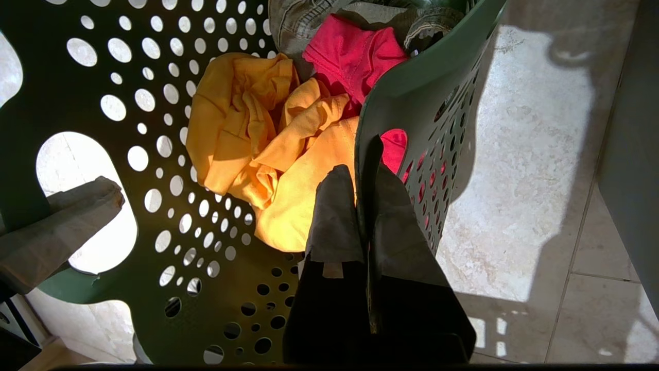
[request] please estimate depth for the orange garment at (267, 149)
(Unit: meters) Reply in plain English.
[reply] The orange garment at (267, 149) is at a depth of 0.305 meters.
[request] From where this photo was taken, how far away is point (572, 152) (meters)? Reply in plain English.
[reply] The range from the camera to point (572, 152) is 0.404 meters.
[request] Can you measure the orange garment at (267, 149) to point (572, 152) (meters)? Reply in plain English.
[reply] Between the orange garment at (267, 149) and point (572, 152), the distance is 0.371 meters.
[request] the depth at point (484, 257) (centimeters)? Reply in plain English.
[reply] Point (484, 257) has a depth from the camera of 51.5 centimeters.
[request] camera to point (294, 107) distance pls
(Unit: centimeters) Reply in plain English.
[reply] The z-distance from the camera to point (294, 107) is 32.7 centimeters.
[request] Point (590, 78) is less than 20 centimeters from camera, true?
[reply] No
